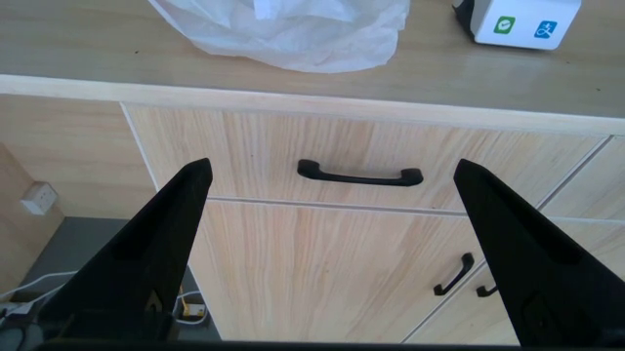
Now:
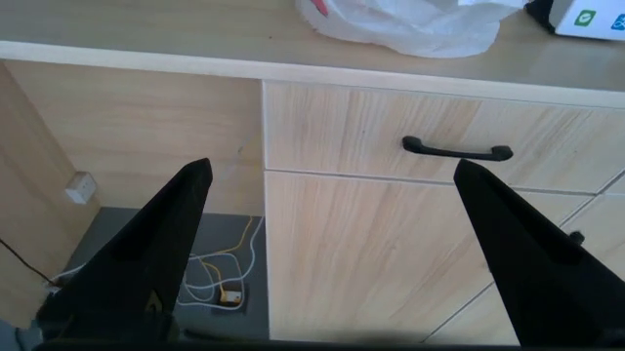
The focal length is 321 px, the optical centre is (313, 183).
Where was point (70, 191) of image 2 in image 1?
[27, 202]
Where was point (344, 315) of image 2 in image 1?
[296, 334]
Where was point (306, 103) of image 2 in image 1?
[177, 126]
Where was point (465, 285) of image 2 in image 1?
[414, 306]
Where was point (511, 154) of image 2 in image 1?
[421, 178]
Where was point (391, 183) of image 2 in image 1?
[301, 208]
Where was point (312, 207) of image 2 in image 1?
[225, 231]
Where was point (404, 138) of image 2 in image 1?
[300, 162]
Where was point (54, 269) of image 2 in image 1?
[9, 283]
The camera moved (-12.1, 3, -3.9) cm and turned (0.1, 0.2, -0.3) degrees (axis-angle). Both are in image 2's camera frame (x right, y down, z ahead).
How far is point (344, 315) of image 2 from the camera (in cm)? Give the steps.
Match in image 1: (296, 334)
Lens distortion: small
Corrected for the turn = (296, 334) rotated by (-0.1, -0.2, 0.3) degrees = (294, 335)
Shift in x = 294 − 344 = -50 px
Pixels from centre = 294 − 313 = -19 px
Depth = (focal length × move right − pixels from centre × move ahead) / shift = (321 × (-12.1) − (-19) × (-3.9)) / (-50) = (-3884.1 − 74.1) / (-50) = -3958.2 / (-50) = 79.2 cm
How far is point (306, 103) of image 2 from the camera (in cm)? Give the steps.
Match in image 1: (177, 126)
Lens distortion: small
Corrected for the turn = (177, 126) rotated by (-0.1, -0.2, 0.3) degrees = (176, 126)
Shift in x = 176 − 306 = -130 px
Pixels from centre = 176 − 313 = -137 px
Depth = (focal length × move right − pixels from centre × move ahead) / shift = (321 × (-12.1) − (-137) × (-3.9)) / (-130) = (-3884.1 − 534.3) / (-130) = -4418.4 / (-130) = 34.0 cm
